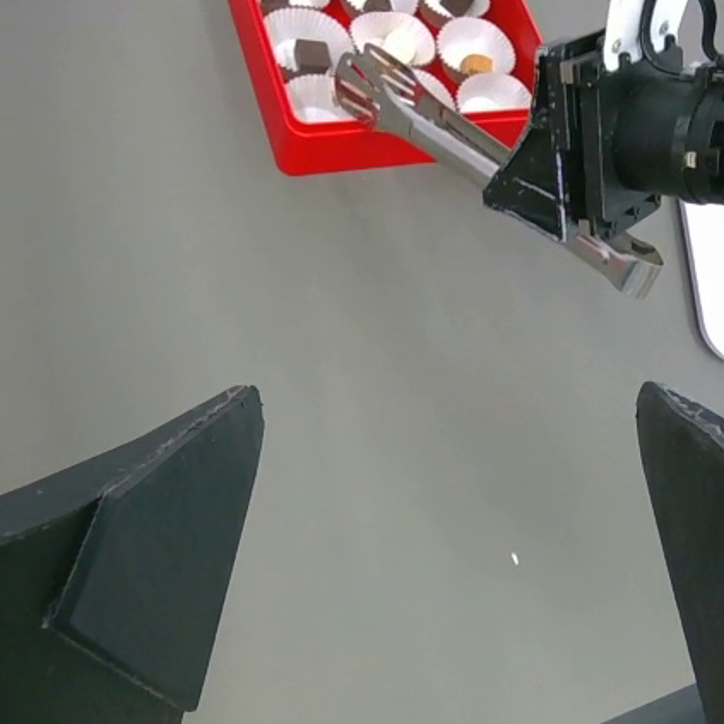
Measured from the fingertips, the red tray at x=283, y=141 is 39.6 cm away.
